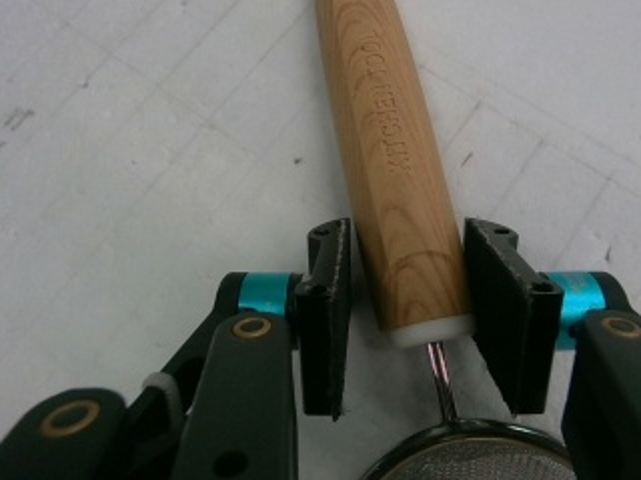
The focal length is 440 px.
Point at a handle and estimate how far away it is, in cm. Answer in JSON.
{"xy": [407, 235], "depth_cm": 8.9}
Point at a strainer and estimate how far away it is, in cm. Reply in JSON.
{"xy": [463, 449], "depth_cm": 8.4}
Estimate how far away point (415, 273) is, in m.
0.087
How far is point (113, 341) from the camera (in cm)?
10.6
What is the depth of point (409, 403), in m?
0.099
